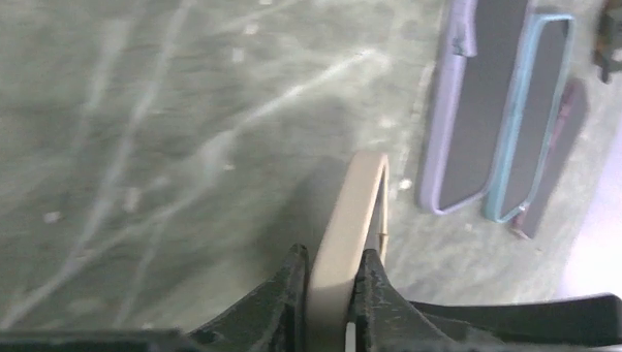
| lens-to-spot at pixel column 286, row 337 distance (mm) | 80 |
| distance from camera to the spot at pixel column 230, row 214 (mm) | 156 |
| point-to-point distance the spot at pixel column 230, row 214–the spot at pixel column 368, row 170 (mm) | 50 |
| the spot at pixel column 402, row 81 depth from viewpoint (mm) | 205 |
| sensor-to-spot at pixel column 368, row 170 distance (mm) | 139 |
